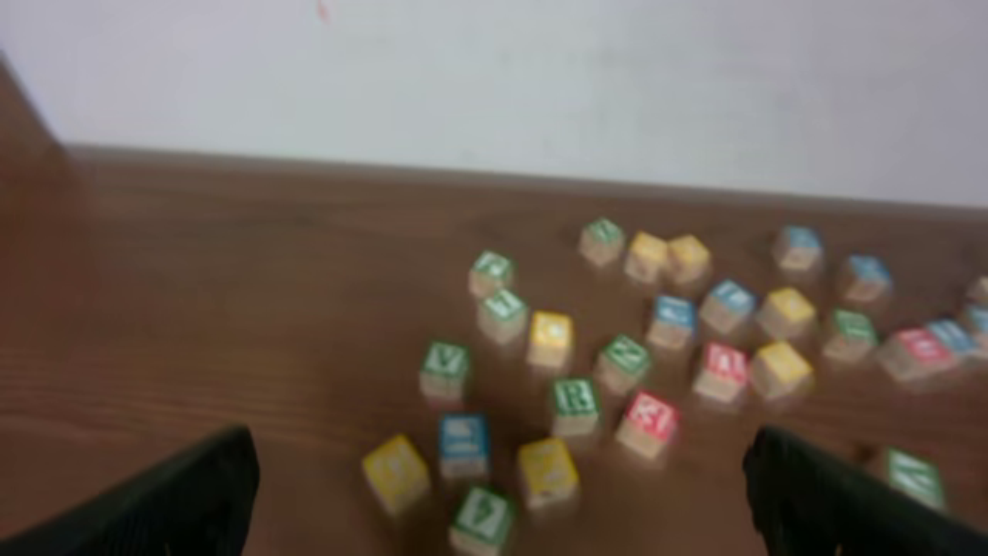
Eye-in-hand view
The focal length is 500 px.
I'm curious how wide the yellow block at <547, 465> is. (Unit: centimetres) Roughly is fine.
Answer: 3
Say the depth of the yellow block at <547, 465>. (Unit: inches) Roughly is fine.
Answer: 13
